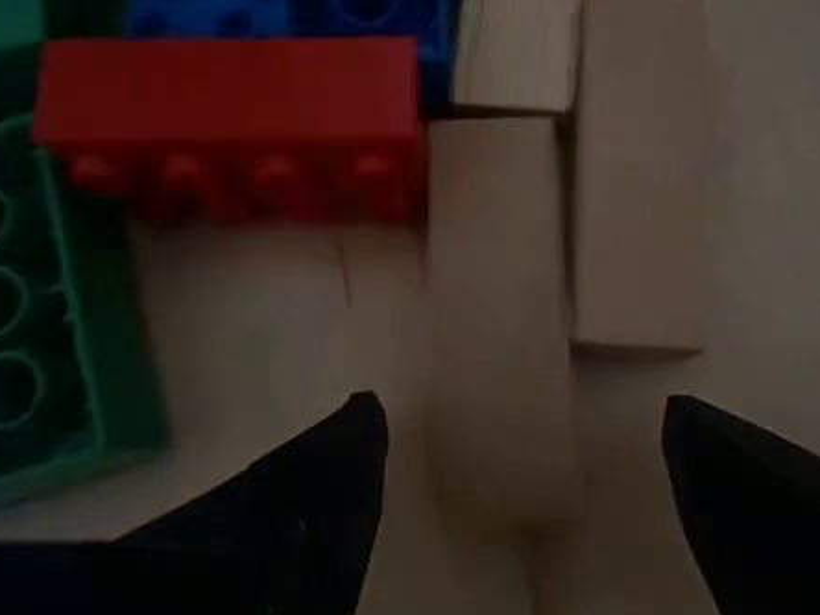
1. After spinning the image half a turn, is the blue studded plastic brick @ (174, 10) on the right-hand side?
yes
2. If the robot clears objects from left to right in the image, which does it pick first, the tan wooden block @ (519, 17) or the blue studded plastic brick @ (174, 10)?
the blue studded plastic brick
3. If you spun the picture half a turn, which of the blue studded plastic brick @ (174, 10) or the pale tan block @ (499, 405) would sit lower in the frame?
the blue studded plastic brick
